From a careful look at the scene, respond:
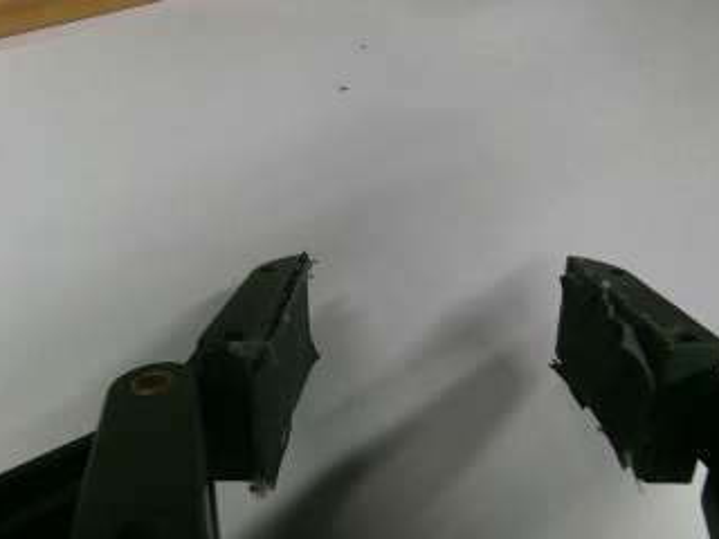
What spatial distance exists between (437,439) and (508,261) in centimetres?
5.0

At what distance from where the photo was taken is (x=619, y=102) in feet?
0.513

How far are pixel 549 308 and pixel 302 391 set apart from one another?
0.065 meters

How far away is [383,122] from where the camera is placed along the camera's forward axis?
142 millimetres

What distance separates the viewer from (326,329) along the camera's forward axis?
0.115 meters

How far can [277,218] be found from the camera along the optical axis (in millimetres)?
125

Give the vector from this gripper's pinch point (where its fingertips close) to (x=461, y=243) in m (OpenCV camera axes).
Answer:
(0.009, -0.014, 0.015)

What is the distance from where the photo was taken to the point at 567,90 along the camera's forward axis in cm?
15.6

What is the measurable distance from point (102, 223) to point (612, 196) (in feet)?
0.453

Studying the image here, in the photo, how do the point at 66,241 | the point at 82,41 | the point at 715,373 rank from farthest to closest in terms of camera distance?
the point at 82,41
the point at 66,241
the point at 715,373

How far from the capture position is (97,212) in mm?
121

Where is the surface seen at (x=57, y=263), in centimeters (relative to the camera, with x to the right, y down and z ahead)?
(-6.8, -0.1, 11.4)

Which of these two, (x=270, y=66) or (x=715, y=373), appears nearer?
(x=715, y=373)

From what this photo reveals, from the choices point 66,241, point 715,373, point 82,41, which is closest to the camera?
point 715,373

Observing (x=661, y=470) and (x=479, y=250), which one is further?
(x=479, y=250)

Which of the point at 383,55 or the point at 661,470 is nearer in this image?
the point at 661,470

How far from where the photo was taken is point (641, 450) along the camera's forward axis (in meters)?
0.067

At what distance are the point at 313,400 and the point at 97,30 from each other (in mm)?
121

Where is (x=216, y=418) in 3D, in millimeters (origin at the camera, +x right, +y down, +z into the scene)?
(-20, 21, 70)

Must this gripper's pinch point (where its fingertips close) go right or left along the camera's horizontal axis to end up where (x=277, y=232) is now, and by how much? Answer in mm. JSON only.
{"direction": "left", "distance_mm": 38}

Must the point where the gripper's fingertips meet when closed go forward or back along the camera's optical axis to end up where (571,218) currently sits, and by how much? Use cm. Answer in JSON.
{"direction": "forward", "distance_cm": 2.3}

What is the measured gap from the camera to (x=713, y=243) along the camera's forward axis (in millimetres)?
137

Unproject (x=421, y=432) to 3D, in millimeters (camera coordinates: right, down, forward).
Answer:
(14, 36, 107)

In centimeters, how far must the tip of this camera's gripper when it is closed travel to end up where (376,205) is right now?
3.3

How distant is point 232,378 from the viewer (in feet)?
0.223

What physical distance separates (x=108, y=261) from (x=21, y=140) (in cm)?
4.1

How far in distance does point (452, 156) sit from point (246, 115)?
5.9cm
